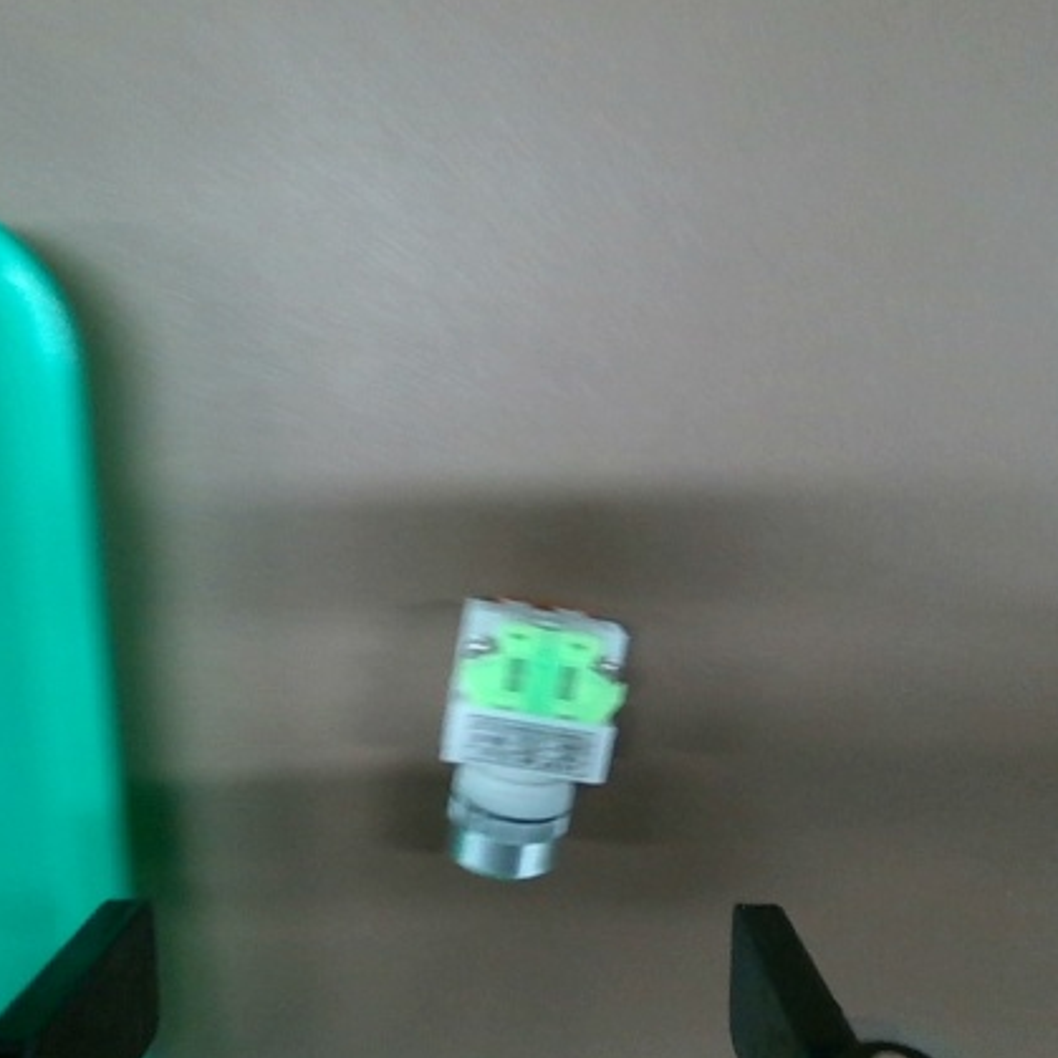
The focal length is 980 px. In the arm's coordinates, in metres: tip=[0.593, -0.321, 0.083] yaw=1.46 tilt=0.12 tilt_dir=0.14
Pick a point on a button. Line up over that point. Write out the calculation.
Button: pixel (534, 723)
Where the gripper would land: (455, 767)
Offset right in the image ≈ 0.018 m
Offset up in the image ≈ 0.011 m
Image right, in the arm's axes = (cos(yaw), sin(yaw)) = (cos(1.46), sin(1.46)) = (0.111, 0.994)
Image up, in the arm's axes = (-sin(yaw), cos(yaw)) = (-0.994, 0.111)
Move = offset right × image right + offset up × image up = 0.018 × (0.111, 0.994) + 0.011 × (-0.994, 0.111) = (-0.009, 0.019) m
Target = tip + move = (0.593, -0.321) + (-0.009, 0.019) = (0.584, -0.302) m
Length of the move = √((-0.009)² + 0.019²) = 0.021 m
Lined up before the move (within 0.02 m)? 0.021 ≥ 0.02, so no
